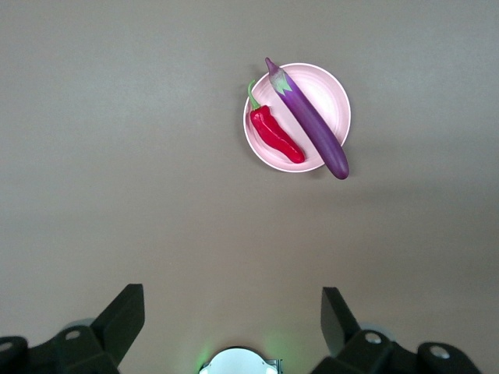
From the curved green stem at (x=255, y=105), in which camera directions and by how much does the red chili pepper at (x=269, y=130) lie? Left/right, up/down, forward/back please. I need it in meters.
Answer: 0.025 m to the right, 0.044 m down and 0.004 m forward
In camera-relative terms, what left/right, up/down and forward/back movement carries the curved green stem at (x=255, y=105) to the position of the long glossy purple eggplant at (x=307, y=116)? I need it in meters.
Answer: 0.090 m to the right, 0.026 m down and 0.025 m back
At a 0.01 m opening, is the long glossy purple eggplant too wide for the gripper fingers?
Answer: yep
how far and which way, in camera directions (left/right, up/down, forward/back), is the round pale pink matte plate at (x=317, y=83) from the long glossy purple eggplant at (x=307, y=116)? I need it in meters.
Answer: 0.026 m to the right, 0.071 m up and 0.039 m forward
